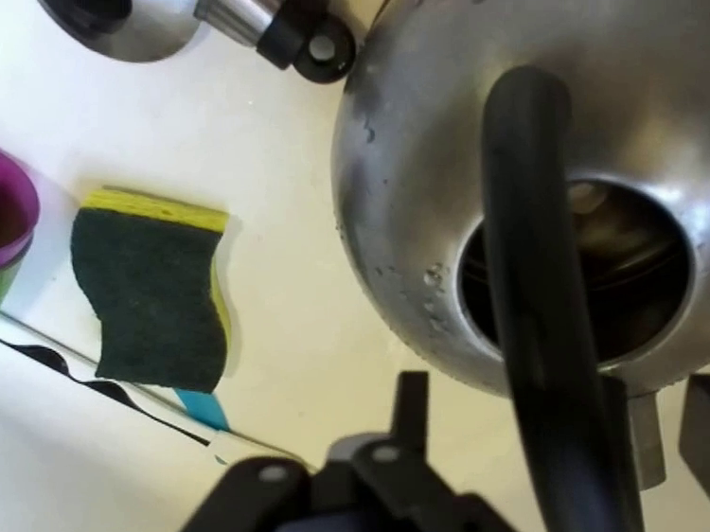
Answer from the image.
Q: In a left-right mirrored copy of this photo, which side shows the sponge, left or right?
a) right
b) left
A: a
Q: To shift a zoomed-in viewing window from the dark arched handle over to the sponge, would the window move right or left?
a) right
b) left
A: b
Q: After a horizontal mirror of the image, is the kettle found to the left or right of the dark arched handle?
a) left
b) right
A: a
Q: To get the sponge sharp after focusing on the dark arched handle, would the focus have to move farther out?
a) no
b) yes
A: b
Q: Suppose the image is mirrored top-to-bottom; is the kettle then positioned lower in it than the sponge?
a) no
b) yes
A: b
